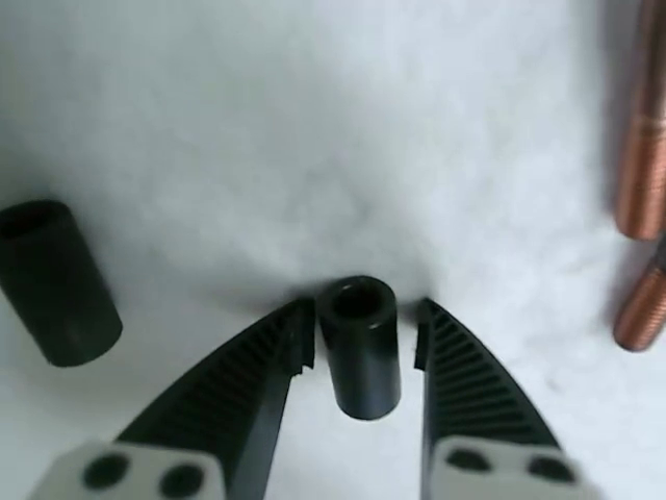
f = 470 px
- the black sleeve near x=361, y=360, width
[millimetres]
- around 18 millimetres
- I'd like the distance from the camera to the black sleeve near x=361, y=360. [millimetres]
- around 119 millimetres
